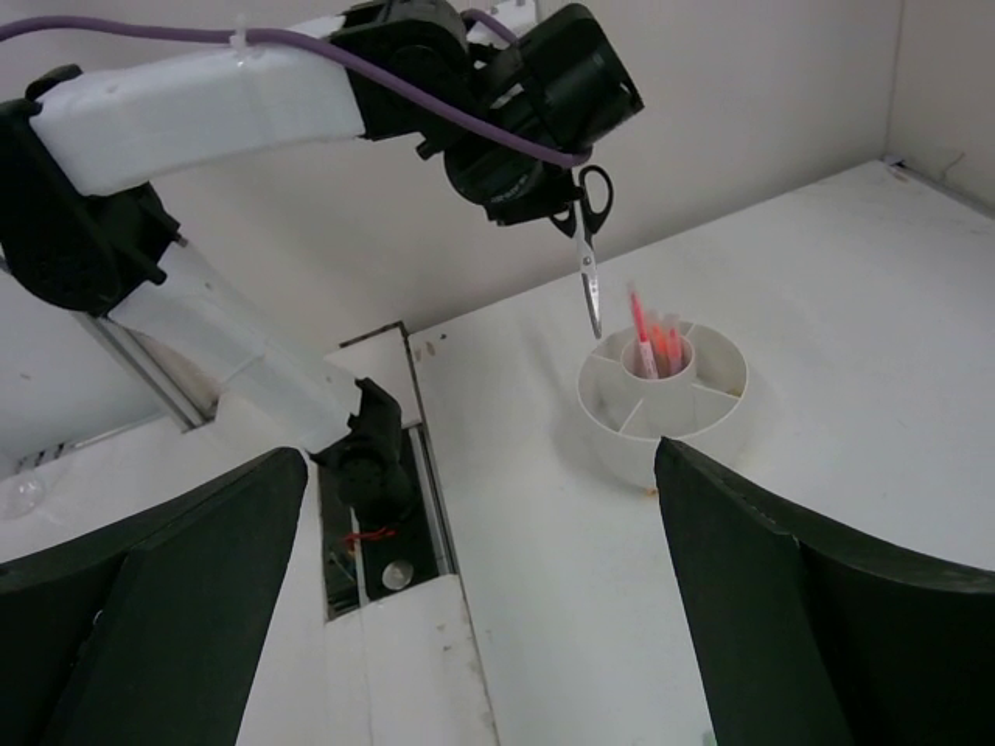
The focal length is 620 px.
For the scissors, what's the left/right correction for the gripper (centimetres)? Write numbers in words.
Seven centimetres to the right.
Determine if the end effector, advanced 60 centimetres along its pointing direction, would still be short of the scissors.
No.
